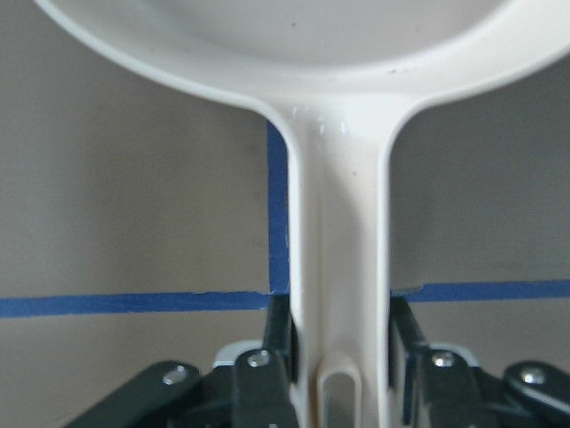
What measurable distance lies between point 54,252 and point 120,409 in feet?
0.43

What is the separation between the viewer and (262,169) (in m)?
0.20

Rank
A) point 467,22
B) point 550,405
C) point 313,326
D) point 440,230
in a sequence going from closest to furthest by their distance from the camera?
1. point 550,405
2. point 313,326
3. point 467,22
4. point 440,230

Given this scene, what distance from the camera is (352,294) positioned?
0.15 m

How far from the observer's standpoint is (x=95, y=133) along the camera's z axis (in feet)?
0.64

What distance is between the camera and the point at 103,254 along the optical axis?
204 millimetres

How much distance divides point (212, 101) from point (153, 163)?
0.119 feet

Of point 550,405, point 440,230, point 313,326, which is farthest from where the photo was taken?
point 440,230

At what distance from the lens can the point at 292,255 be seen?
0.485 ft

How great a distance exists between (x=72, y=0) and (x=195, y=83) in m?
0.05

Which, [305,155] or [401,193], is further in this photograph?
[401,193]

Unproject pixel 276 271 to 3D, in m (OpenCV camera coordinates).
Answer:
(-0.004, 0.026, 0.208)

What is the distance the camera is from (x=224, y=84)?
174mm

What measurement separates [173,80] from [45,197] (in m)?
0.08

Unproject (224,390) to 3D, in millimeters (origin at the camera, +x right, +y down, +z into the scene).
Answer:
(-14, 41, 106)

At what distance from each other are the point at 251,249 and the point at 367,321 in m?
0.07

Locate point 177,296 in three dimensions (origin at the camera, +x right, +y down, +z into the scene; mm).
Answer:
(-48, 37, 208)

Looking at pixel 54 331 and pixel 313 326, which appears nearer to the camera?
pixel 313 326

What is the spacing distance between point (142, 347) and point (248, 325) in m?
0.05

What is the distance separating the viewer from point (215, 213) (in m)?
0.20

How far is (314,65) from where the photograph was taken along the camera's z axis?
19.3 centimetres

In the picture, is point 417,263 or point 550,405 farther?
point 417,263

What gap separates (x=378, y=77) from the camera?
18.9 cm
